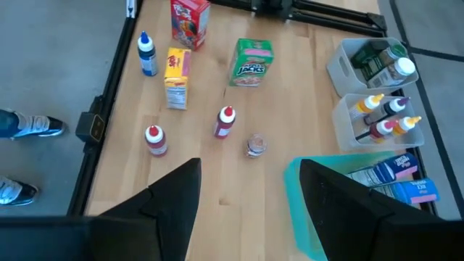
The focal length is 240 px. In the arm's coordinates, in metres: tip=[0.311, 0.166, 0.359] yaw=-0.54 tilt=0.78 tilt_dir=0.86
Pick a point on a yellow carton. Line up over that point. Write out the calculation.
Yellow carton: at (177, 64)
Spot straight below the gripper: (204, 215)
Error right in the image ≈ -0.065 m
Error up in the image ≈ 0.245 m
Image right, in the arm's axes = (cos(yaw), sin(yaw)) = (cos(-0.54), sin(-0.54)) = (0.858, -0.514)
Image up, in the arm's axes = (-sin(yaw), cos(yaw)) = (0.514, 0.858)
Move = error right * image right + error up * image up = -0.065 * (0.858, -0.514) + 0.245 * (0.514, 0.858) = (0.070, 0.244) m
Goal = tip + move = (0.311, 0.166) + (0.070, 0.244) = (0.381, 0.410) m
Distance to move = sqrt(0.070^2 + 0.244^2) = 0.254 m
Lined up already (within 0.02 m)? 0.254 >= 0.02, so no
